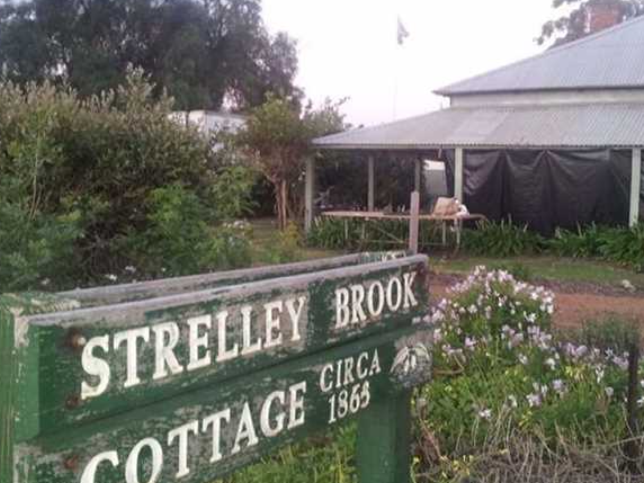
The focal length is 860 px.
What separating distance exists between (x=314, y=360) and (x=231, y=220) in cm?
534

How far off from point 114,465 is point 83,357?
24 centimetres

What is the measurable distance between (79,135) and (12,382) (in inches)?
220

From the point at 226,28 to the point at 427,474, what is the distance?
107 feet

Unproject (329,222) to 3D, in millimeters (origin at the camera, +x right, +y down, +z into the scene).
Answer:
(146, -380, 17029)

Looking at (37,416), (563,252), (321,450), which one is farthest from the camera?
(563,252)

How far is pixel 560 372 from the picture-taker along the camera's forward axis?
4423 mm

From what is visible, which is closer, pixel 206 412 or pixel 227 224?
pixel 206 412

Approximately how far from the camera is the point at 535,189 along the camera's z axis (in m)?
15.8

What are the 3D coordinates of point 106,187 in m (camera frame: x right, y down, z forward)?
(-1.74, -0.44, 6.98)

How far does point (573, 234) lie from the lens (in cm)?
1522

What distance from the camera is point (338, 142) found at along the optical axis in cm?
1772

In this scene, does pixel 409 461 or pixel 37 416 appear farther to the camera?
pixel 409 461

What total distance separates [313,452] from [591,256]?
1176cm

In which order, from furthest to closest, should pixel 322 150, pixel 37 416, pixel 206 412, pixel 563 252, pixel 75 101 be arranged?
1. pixel 322 150
2. pixel 563 252
3. pixel 75 101
4. pixel 206 412
5. pixel 37 416

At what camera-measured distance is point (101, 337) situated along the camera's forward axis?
159 centimetres

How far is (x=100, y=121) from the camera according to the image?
6934 millimetres

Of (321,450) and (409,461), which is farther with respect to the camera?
(321,450)

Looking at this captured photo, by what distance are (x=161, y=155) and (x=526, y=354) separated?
3567 mm

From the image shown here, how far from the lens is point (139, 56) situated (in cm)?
3333

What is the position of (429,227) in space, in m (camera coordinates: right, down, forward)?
(1.98, -0.25, 15.80)

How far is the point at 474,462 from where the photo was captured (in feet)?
12.1

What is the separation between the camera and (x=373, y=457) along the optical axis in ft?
8.69
